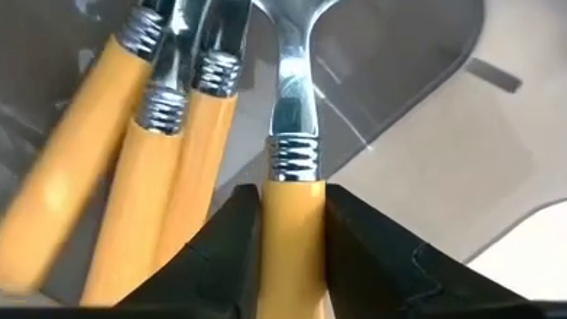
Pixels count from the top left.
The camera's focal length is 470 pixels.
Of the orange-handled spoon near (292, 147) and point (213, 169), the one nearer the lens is the orange-handled spoon near (292, 147).
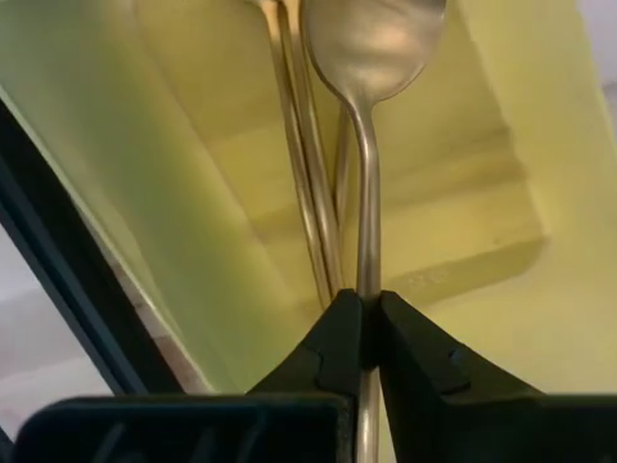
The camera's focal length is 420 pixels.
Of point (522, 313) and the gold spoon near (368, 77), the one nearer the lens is the gold spoon near (368, 77).
